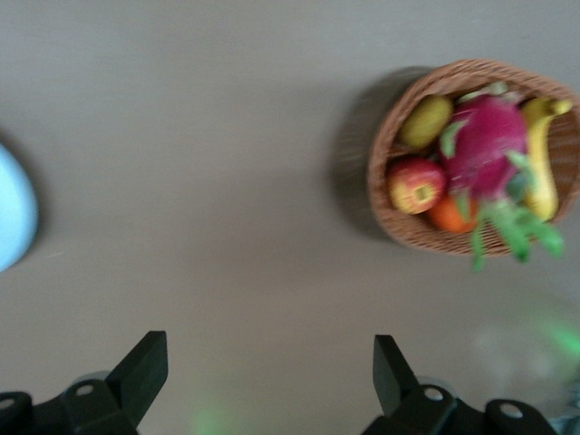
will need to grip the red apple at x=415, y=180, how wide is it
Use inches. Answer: ~2.8 in
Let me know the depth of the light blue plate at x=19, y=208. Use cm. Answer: ~38.3 cm
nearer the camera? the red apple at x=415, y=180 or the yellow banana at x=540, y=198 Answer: the red apple
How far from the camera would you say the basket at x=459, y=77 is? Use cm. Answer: ~40.8 cm
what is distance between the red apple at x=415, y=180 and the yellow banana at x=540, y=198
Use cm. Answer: ~21.8 cm
